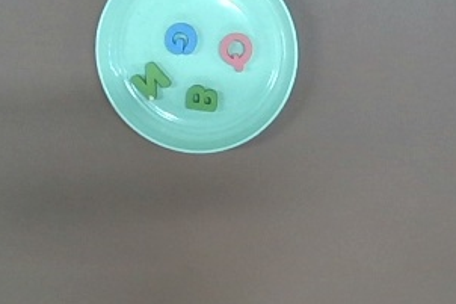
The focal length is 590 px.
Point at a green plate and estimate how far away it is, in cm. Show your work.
Position in the image: (197, 37)
Edges: (95, 51), (296, 51)
Apparent size = 296 - 95 = 201 px
True size ≈ 19.8 cm
Depth = focal length · true size / apparent size = 590 · 19.8 / 201 = 58.1 cm
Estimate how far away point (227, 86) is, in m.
0.600
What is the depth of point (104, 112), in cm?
61.2
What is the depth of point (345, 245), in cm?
63.9
